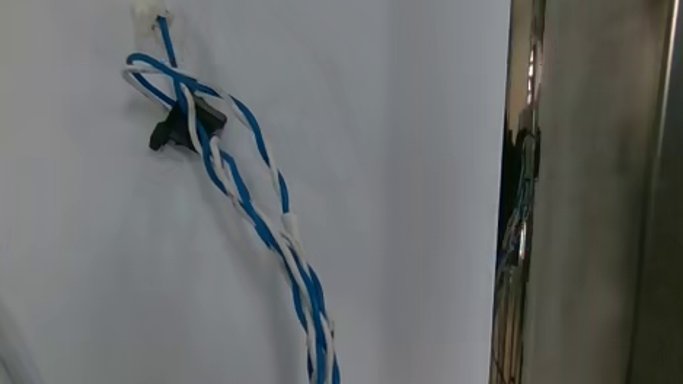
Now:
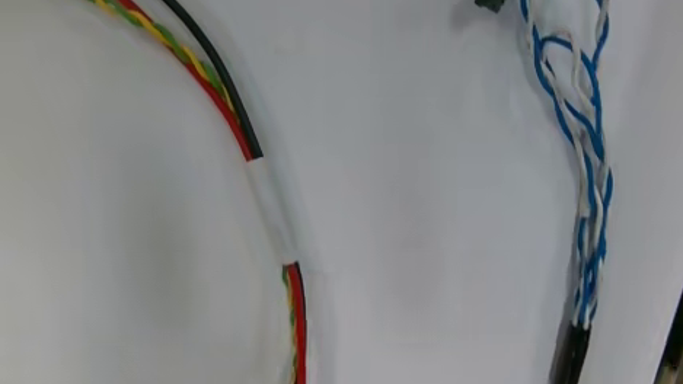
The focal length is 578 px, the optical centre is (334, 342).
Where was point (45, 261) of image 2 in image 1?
out of view
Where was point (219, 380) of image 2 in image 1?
out of view
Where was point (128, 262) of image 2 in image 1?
out of view
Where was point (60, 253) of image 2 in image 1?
out of view
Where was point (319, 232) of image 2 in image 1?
out of view
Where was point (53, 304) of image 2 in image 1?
out of view
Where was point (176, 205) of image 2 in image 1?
out of view
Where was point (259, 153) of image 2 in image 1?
out of view
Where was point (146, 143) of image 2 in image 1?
out of view
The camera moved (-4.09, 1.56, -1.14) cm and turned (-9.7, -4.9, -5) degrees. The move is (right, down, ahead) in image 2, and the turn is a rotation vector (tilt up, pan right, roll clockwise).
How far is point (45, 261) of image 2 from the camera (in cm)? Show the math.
Same point in image 1: out of view, so can't triangulate
Depth: about 13.5 cm
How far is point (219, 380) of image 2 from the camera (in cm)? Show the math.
Same point in image 1: out of view, so can't triangulate
Depth: about 14.7 cm
